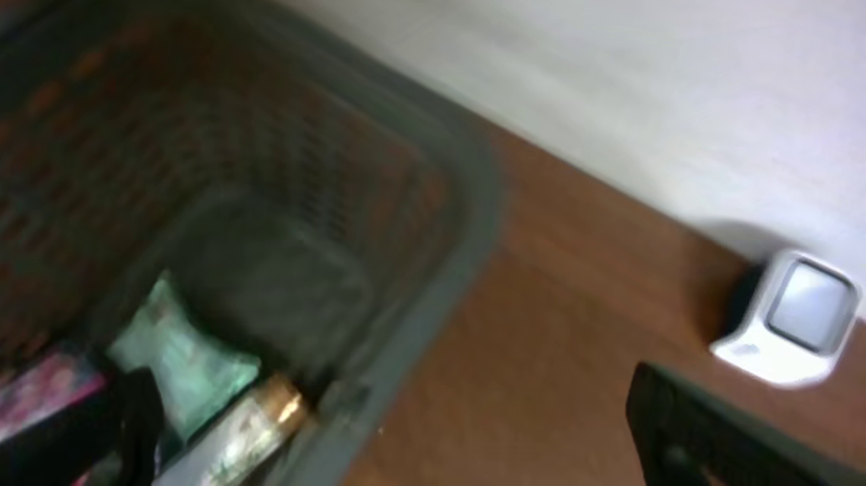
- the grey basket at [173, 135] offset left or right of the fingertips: Left: 7.8 inches.
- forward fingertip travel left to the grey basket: 13.2 inches.
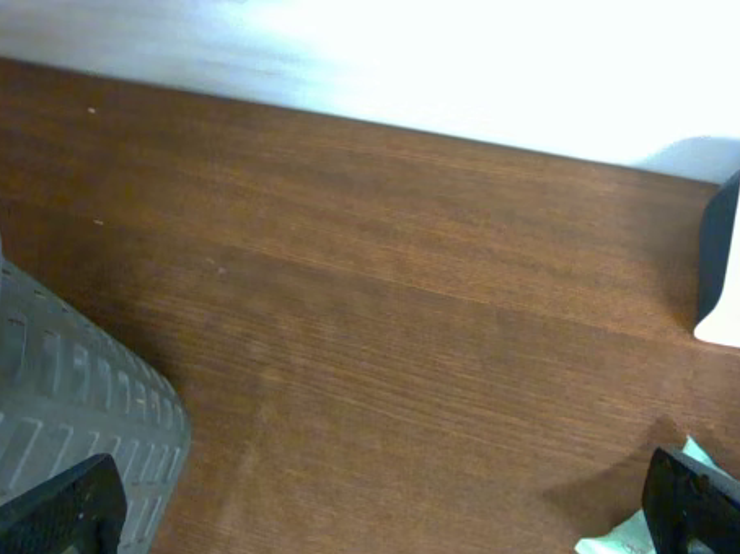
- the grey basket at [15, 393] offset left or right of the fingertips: Left: 5.1 inches.
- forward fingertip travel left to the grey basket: 3.1 inches.
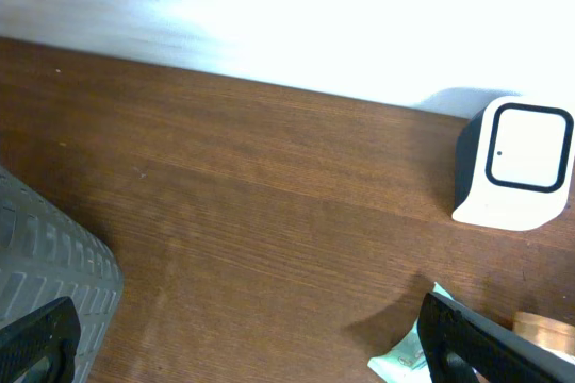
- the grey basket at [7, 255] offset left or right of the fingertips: Left: 5.3 inches.
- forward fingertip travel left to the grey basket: 3.3 inches.
